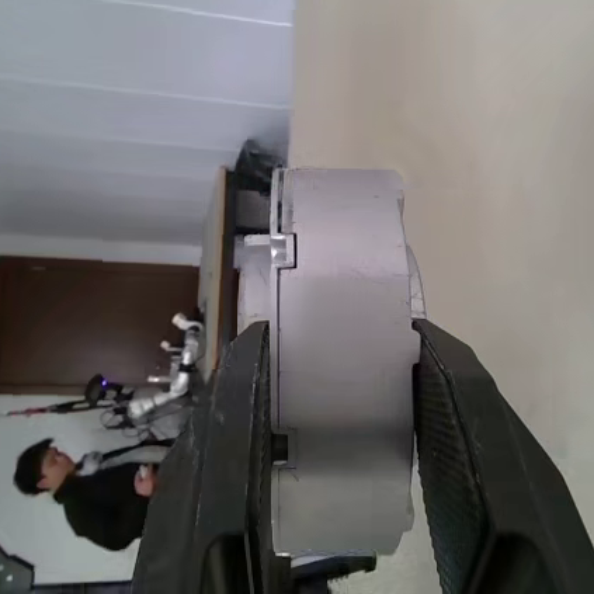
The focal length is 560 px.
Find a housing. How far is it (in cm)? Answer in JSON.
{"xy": [343, 343], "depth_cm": 9.0}
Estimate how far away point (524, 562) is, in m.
0.06
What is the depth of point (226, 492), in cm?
6.3
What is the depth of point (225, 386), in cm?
7.6
